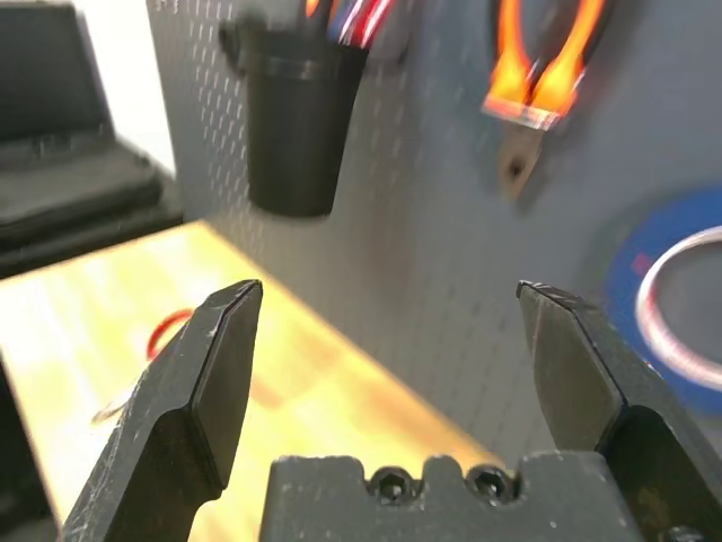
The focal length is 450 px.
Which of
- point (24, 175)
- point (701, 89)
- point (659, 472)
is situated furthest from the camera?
point (24, 175)

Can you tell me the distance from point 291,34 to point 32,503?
1.004m

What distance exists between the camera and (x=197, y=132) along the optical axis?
61.3cm

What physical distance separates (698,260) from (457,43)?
185 mm

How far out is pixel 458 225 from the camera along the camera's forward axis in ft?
1.077

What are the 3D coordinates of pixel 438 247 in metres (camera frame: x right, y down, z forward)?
(0.063, -0.016, 0.350)

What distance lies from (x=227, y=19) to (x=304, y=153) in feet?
0.906

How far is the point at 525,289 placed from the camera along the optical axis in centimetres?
12.3

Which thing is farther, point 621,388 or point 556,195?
point 556,195

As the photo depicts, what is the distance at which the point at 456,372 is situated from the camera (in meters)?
0.380

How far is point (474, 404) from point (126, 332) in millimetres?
376

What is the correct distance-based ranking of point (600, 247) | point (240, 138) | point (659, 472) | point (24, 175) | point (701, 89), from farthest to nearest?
1. point (24, 175)
2. point (240, 138)
3. point (600, 247)
4. point (701, 89)
5. point (659, 472)

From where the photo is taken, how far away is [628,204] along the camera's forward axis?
23.7 centimetres

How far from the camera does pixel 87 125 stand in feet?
4.585

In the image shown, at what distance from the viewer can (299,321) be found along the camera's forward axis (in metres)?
0.525

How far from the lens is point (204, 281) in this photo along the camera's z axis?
584 mm

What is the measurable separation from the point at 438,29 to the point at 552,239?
15.4 cm

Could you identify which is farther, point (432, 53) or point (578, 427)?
point (432, 53)

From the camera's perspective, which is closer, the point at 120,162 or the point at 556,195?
the point at 556,195

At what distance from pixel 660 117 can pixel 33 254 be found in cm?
95.5

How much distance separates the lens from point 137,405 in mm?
76

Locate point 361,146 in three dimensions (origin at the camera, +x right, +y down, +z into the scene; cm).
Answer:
(0.3, -10.3, 37.8)

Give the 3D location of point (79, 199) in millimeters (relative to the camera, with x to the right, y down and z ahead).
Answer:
(-554, -136, 881)
